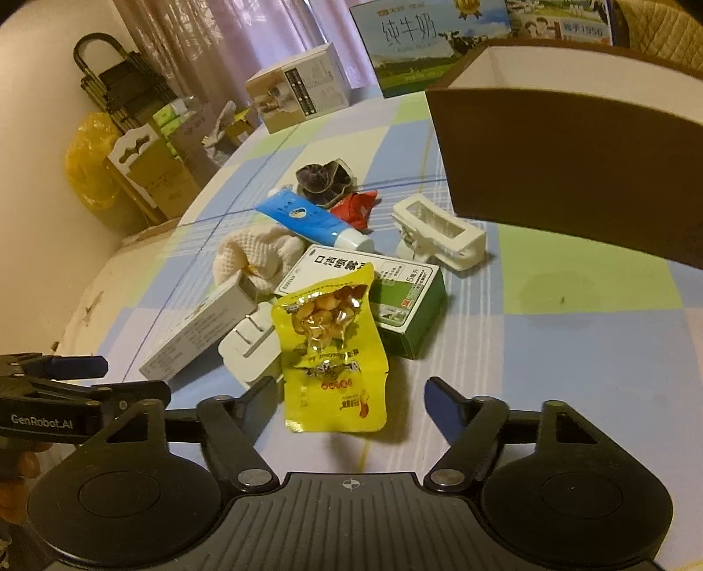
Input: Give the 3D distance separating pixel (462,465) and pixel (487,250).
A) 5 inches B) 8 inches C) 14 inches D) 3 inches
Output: B
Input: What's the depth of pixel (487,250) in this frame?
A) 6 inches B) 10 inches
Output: B
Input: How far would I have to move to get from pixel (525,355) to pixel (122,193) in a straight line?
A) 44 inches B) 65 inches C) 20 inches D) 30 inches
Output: B
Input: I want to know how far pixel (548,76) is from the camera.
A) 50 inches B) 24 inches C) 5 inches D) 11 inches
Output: D
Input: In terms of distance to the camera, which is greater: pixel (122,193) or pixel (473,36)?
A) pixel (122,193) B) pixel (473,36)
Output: A
